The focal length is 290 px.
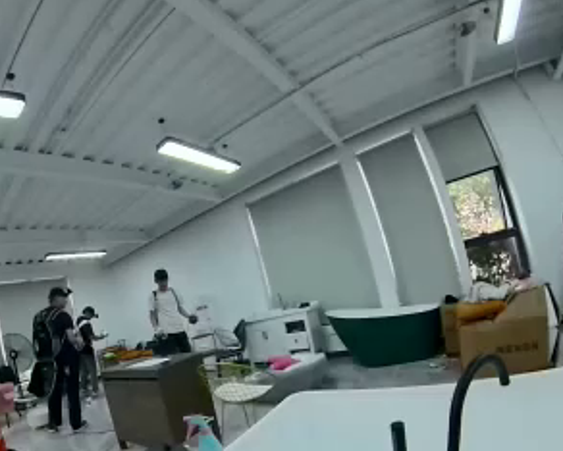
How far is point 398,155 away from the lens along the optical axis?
12.263 ft

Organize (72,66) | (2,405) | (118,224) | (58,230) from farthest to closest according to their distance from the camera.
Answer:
(118,224)
(58,230)
(2,405)
(72,66)

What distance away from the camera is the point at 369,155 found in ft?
12.717

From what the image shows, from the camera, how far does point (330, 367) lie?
3.224 meters

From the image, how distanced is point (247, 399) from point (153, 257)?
3.925 m

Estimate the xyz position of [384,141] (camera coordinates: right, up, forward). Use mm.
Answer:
(1252, 1017, 3790)

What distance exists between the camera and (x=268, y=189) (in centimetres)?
426.8

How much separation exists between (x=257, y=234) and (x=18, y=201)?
316.1cm

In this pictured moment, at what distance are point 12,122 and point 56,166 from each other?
1.943 feet

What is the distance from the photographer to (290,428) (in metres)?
1.017

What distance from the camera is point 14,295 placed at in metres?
3.362

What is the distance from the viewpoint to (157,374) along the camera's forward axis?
145.0 centimetres

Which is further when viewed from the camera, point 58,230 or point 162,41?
point 58,230

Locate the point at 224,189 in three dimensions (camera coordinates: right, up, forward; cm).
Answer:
(-77.4, 51.7, 420.4)

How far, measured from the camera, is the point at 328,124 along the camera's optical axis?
3.367 m

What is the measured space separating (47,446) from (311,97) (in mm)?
4290

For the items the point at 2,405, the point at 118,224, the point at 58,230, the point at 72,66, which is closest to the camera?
the point at 72,66

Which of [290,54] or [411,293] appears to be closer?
[290,54]

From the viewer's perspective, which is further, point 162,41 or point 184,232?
point 184,232

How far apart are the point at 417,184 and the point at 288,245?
5.753 feet

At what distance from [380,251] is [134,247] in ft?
13.177

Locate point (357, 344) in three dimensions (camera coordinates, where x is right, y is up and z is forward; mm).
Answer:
(840, -1168, 2985)

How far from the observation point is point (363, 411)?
3.457ft
